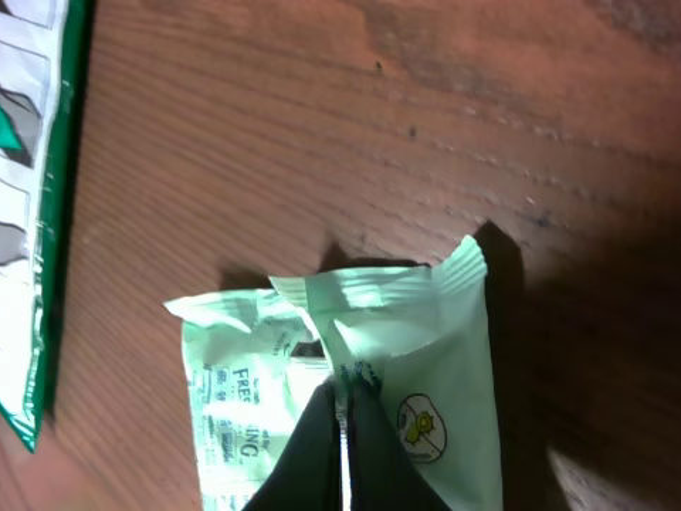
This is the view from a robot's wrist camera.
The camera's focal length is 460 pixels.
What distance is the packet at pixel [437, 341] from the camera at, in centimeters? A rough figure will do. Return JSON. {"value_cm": 8}
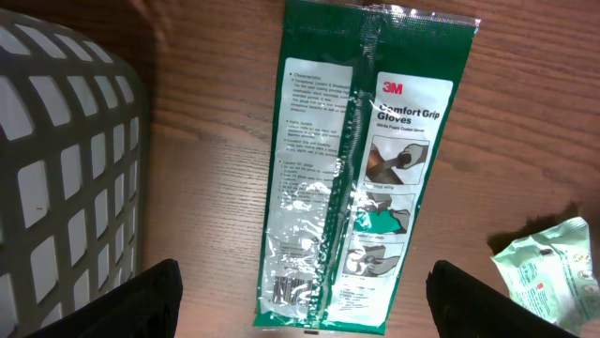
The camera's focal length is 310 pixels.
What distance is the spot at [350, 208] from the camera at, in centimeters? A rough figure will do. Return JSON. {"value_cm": 26}
